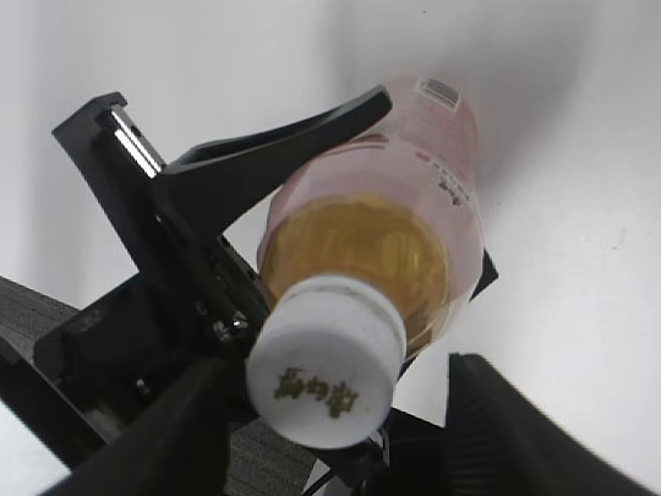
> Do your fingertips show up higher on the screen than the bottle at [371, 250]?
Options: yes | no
no
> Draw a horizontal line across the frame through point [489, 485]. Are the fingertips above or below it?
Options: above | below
above
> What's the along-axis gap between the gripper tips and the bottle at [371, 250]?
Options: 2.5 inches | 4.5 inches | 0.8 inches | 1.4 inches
0.8 inches
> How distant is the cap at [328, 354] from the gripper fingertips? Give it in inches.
0.8 inches
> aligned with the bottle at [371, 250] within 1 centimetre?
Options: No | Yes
No
